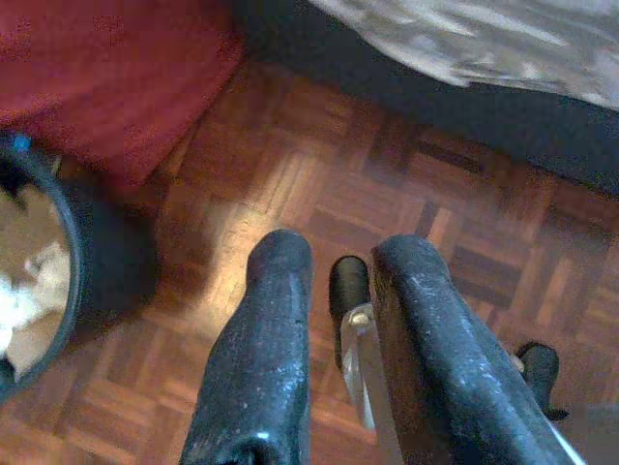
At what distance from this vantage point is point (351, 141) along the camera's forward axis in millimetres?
679

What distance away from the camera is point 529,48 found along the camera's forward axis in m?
0.392

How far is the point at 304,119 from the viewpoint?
26.99 inches

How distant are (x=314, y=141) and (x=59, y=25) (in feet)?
1.343

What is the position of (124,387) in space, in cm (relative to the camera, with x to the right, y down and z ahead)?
(-32.3, 27.1, 68.3)

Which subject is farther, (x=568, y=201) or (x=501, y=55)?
(x=568, y=201)

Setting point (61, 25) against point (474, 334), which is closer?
point (474, 334)

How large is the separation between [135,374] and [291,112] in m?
0.534

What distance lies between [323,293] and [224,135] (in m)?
0.329

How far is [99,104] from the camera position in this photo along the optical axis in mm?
457

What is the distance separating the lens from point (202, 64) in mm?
576

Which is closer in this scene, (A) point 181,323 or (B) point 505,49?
(B) point 505,49

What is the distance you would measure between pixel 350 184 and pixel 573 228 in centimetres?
39.0

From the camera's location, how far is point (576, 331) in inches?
25.79

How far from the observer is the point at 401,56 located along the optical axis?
1.513ft

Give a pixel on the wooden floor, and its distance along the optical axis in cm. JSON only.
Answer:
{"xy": [289, 174], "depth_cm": 68.3}

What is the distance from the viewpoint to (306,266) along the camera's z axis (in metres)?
0.088

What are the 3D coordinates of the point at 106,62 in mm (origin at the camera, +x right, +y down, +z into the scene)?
(-218, -185, 420)

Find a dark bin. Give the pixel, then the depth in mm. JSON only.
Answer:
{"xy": [58, 252], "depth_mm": 542}
